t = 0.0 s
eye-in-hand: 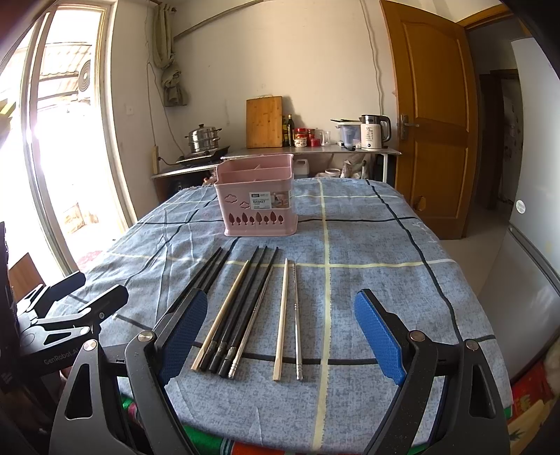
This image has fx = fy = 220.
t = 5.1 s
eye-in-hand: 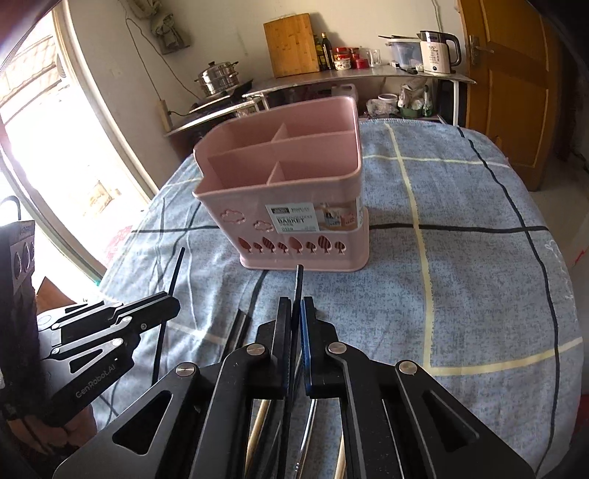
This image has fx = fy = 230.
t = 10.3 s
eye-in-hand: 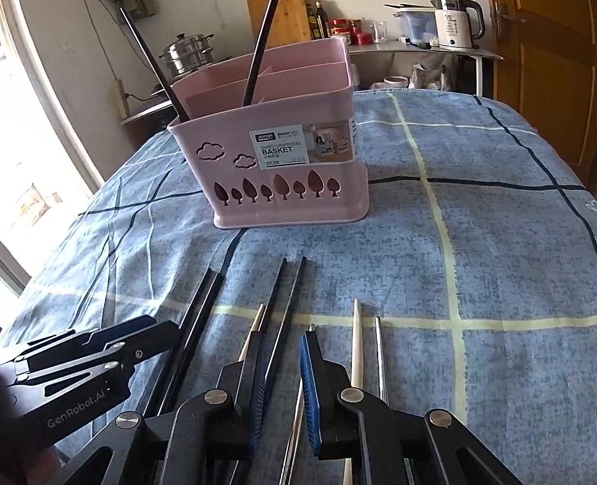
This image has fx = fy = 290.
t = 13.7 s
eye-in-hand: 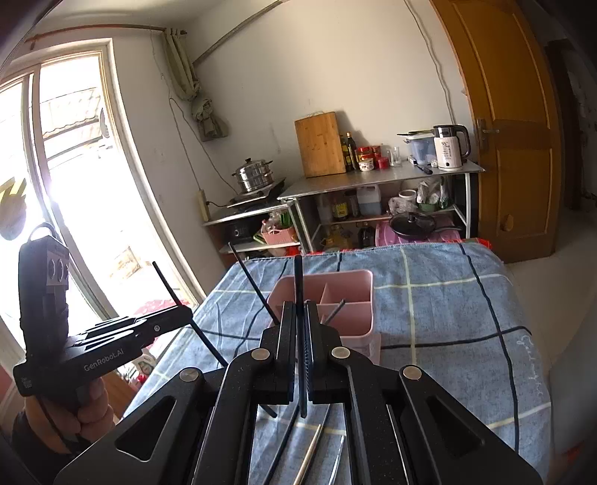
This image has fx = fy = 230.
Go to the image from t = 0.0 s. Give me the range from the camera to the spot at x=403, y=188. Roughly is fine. 4 feet
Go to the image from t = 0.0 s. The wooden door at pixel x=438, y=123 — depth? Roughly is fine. 3 feet
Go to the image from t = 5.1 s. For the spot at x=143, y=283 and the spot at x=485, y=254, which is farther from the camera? The spot at x=143, y=283
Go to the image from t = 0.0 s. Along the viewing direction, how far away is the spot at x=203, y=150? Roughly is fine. 5 feet
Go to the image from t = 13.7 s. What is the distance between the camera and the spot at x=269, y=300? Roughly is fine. 1 foot
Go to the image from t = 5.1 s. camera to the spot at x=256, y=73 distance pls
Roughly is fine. 4 feet
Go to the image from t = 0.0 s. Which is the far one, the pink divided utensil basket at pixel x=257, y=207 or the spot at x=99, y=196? The spot at x=99, y=196
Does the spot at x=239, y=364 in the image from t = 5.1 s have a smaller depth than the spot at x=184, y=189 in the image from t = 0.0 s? Yes
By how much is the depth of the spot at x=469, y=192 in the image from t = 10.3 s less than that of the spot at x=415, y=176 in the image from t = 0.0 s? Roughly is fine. 4 feet
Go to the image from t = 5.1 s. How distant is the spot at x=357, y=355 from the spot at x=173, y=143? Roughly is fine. 6 feet
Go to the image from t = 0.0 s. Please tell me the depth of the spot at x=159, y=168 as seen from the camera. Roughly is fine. 5 feet
